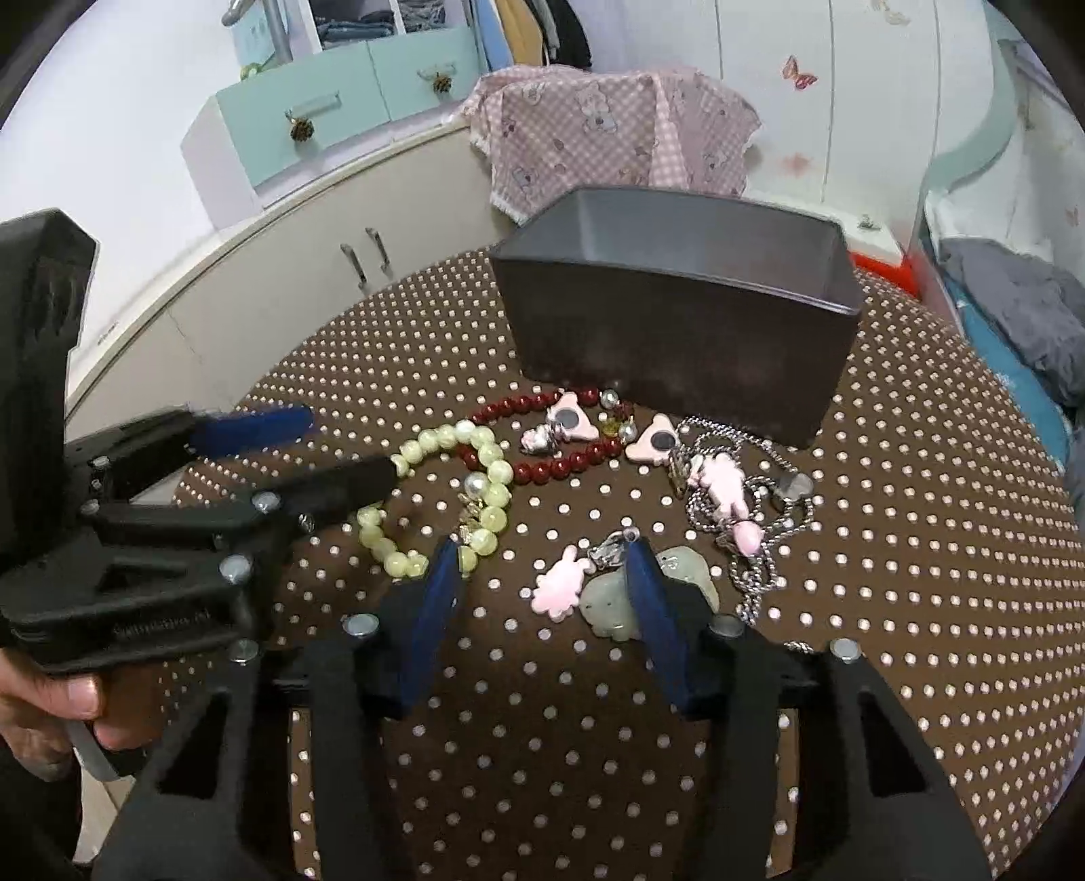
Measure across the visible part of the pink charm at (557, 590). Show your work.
Actual size ≈ 2.4 cm
Edges: (536, 612), (588, 560)
Size in the image = √((588 − 536)² + (612 − 560)²) = 74 px
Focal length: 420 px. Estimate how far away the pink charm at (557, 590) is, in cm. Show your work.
Depth = focal length × actual size ÷ size in the image = 420 × 2.4 ÷ 74 = 13.6 cm
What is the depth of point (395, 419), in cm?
20.2
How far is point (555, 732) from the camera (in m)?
0.103
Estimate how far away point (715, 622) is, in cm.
7.2
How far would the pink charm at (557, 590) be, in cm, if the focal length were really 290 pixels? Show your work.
Depth = focal length × actual size ÷ size in the image = 290 × 2.4 ÷ 74 = 9.4 cm
